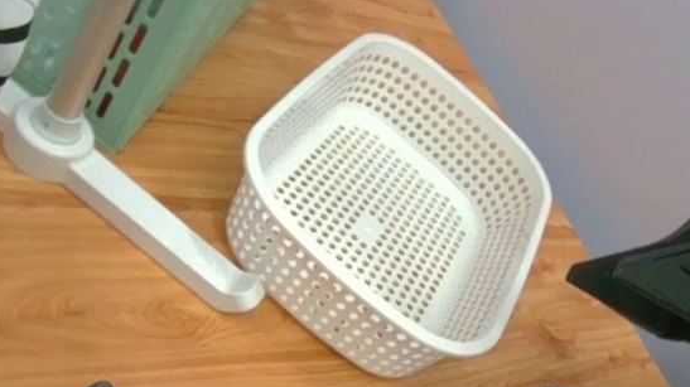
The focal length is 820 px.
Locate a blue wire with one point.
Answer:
no blue wire in view
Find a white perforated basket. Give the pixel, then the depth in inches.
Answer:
column 496, row 194, 32.9 inches
